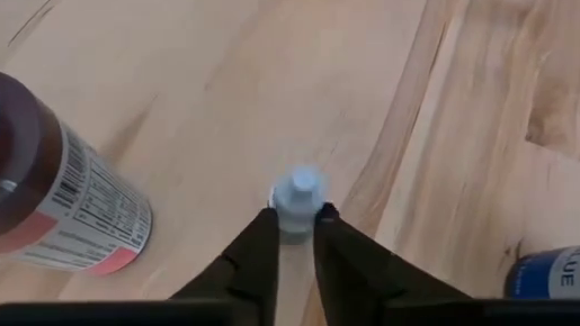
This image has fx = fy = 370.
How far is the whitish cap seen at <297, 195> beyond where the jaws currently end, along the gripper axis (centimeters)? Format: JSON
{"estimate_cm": 0.6}

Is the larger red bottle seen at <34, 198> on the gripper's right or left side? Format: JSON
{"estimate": "left"}

